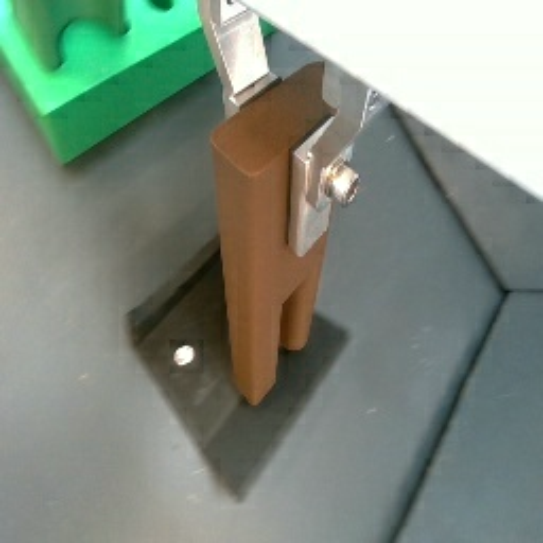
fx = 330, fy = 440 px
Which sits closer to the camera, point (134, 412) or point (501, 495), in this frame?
Point (134, 412)
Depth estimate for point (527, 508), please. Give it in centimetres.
25.3 centimeters
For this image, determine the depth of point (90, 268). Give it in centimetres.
23.4 centimeters
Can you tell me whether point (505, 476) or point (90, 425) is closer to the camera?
Point (90, 425)
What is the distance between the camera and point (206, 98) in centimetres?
29.5 centimeters
